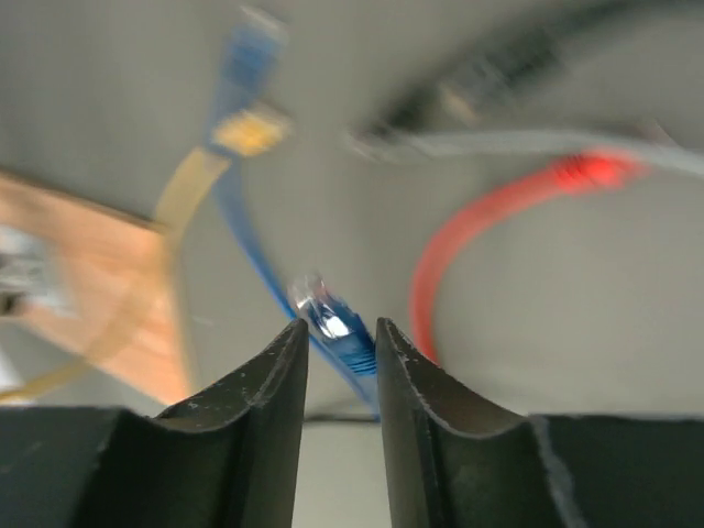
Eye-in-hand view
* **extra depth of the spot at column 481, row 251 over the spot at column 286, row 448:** 6in
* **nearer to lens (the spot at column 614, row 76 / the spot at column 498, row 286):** the spot at column 614, row 76
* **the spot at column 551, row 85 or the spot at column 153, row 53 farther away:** the spot at column 153, row 53
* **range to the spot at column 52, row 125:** 15in
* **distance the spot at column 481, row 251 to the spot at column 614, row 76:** 4in
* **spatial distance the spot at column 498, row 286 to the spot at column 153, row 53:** 11in
